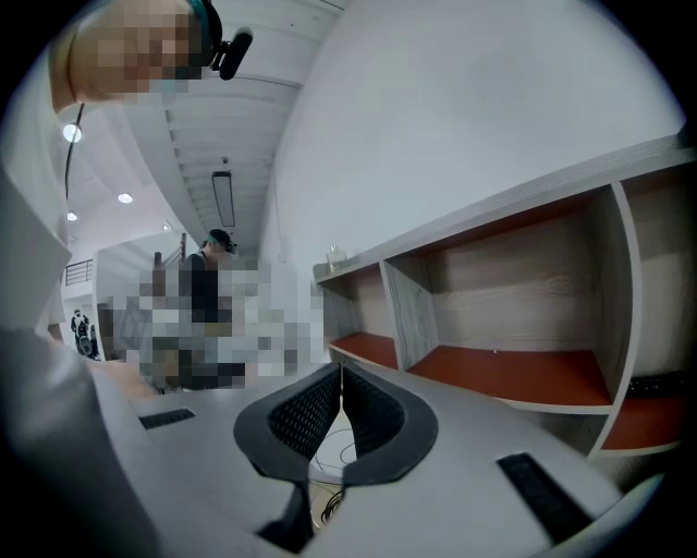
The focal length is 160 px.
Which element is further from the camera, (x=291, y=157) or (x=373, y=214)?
(x=291, y=157)

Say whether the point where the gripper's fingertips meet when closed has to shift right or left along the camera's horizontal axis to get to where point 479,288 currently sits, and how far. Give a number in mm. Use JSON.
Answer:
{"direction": "right", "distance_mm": 233}

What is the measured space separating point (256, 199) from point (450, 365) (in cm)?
256.8

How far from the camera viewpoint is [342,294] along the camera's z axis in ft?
1.814

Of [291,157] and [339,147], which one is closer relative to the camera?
[339,147]

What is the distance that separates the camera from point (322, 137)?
632mm

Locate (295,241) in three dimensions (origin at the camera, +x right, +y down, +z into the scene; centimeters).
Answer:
(-35.4, -24.2, 103.3)

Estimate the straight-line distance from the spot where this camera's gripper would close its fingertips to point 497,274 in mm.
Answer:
277

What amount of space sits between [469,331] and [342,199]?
553 millimetres

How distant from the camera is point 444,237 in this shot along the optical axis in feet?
0.568

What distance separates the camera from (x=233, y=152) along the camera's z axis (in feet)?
3.974

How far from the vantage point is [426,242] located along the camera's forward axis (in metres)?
0.195

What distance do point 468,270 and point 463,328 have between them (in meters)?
0.112

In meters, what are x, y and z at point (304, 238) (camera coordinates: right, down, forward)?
(-0.260, -0.230, 0.907)

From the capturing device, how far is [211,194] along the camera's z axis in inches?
62.54

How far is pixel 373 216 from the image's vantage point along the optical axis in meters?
0.448

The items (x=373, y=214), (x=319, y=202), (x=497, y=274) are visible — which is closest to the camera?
(x=497, y=274)

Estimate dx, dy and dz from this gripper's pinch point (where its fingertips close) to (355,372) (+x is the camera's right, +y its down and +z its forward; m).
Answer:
(0.011, 0.005, -0.013)

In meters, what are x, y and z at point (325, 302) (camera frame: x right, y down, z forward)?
(-0.079, 0.077, 0.518)

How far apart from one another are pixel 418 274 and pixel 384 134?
38.4cm

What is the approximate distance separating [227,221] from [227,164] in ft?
2.574

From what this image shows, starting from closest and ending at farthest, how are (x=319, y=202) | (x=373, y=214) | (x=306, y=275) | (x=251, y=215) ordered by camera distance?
1. (x=373, y=214)
2. (x=319, y=202)
3. (x=306, y=275)
4. (x=251, y=215)

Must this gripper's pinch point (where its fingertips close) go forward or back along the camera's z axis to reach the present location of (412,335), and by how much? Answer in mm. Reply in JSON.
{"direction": "forward", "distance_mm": 171}

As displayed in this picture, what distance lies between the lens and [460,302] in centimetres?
27.6

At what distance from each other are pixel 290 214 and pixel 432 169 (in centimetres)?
104.1

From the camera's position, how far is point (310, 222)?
81.8 cm

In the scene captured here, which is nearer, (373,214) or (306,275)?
(373,214)
